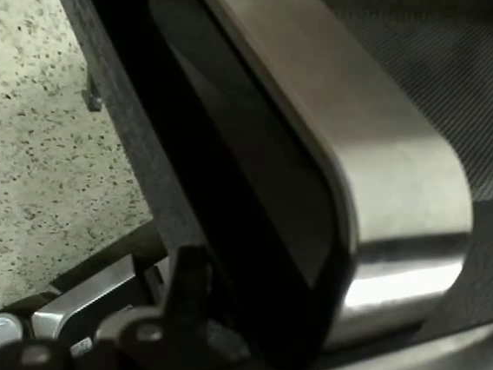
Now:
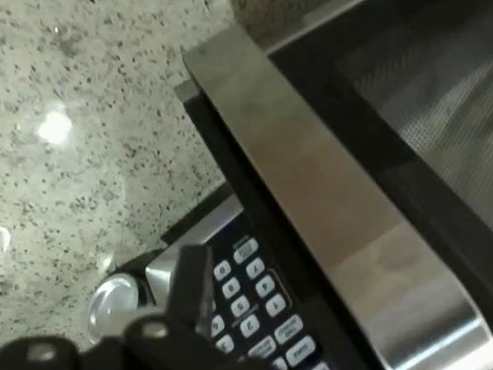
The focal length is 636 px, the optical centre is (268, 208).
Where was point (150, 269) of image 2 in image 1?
[39, 312]
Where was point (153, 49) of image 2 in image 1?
[62, 136]
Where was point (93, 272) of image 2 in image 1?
out of view
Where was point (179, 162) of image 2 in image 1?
[75, 225]
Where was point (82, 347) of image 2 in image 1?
out of view
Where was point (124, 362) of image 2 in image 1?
on the gripper
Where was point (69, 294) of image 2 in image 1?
out of view
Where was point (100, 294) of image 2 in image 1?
out of view
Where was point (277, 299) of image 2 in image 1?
out of view
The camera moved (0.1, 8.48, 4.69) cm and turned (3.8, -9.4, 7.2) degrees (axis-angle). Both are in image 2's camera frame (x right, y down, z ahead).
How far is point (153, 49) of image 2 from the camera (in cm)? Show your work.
Same point in image 1: (62, 136)
Lens distortion: small
Without the rotation = (62, 136) rotated by (-3.8, 9.4, -7.2) degrees = (168, 199)
Shift in y = 199 − 49 = 150 px
Pixels from centre = 199 − 208 = -9 px
Depth = (focal length × move down − pixels from centre × move ahead) / shift = (636 × 8.48 − (-9) × 4.69) / 150 = (5393.28 − (-42.21)) / 150 = 5435.49 / 150 = 36.2 cm
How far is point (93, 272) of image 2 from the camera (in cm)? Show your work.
Same point in image 1: out of view, so can't triangulate
Estimated depth ≈ 44.9 cm
